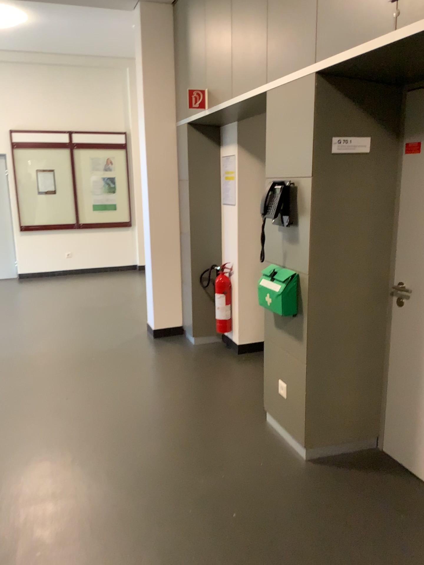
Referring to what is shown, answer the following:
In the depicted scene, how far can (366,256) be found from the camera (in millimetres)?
2531

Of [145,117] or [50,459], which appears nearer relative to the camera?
[50,459]

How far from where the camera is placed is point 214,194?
4348 mm

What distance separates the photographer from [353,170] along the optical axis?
241cm

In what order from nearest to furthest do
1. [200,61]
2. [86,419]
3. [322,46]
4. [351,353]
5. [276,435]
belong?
[322,46] → [351,353] → [276,435] → [86,419] → [200,61]

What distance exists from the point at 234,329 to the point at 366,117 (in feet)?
8.02

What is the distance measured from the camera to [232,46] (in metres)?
3.11

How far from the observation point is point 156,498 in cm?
239

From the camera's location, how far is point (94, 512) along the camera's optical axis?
7.56 feet

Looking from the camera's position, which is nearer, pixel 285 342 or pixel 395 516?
pixel 395 516

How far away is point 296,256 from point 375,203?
50cm

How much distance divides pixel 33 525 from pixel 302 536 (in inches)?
49.7

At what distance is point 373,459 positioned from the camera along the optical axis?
2.70 metres

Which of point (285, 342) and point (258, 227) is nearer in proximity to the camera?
point (285, 342)

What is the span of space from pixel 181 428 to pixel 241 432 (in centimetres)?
39

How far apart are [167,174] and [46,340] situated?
6.91ft

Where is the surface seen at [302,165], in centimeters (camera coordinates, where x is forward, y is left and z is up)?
(246, -48, 58)

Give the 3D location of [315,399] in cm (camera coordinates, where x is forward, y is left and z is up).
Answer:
(261, -58, -69)

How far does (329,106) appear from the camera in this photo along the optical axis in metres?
2.31

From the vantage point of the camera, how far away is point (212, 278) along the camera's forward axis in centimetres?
434

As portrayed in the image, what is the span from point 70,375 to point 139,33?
3113mm

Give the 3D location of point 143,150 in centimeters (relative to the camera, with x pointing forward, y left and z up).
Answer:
(450, 65, 121)

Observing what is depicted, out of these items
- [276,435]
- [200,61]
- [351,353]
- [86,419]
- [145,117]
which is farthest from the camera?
[145,117]
